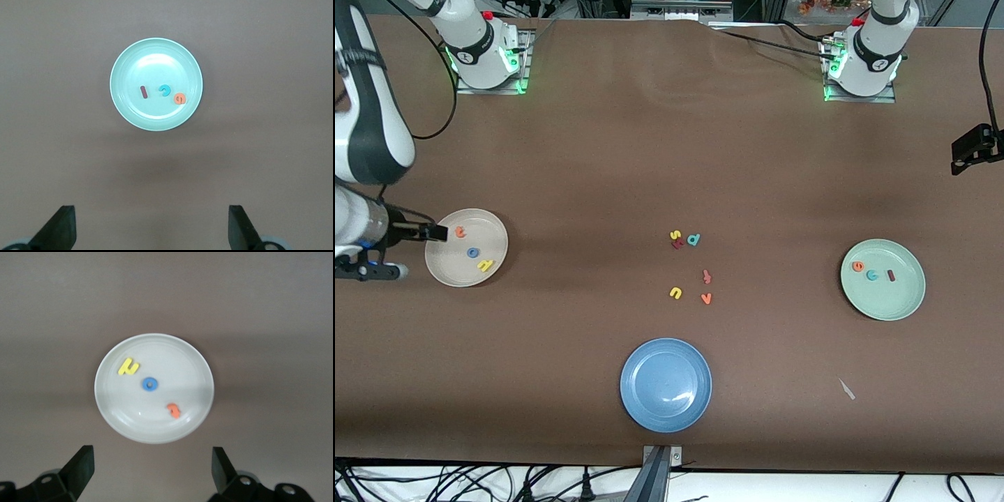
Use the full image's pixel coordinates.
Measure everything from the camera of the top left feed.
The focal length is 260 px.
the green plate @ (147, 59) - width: 19.8cm
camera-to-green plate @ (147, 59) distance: 55.9cm
